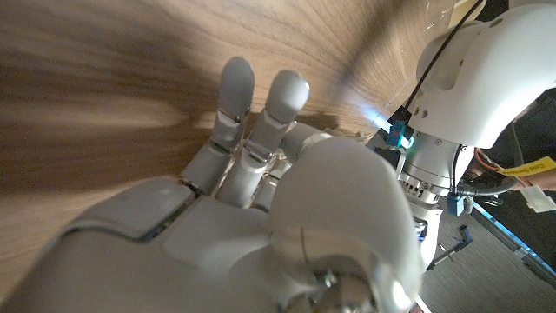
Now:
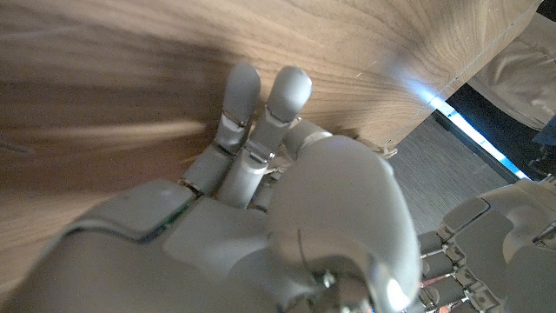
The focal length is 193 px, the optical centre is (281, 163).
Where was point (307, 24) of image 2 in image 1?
[227, 52]
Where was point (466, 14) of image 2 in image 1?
[383, 52]
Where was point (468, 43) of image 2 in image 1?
[392, 75]
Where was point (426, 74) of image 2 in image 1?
[360, 99]
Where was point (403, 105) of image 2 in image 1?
[346, 126]
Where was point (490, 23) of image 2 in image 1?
[406, 60]
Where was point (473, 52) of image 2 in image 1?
[398, 83]
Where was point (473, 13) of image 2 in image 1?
[389, 52]
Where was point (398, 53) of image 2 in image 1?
[329, 81]
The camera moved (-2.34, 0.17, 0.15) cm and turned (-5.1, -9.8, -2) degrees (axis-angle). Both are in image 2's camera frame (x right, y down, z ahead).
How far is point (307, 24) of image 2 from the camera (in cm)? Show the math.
Match in image 1: (227, 52)
Lens distortion: small, but non-square pixels can throw off triangulation
Depth by eye ≈ 10.4 cm
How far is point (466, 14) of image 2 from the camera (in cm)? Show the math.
Match in image 1: (383, 52)
Lens distortion: small, but non-square pixels can throw off triangulation
Depth by eye ≈ 20.8 cm
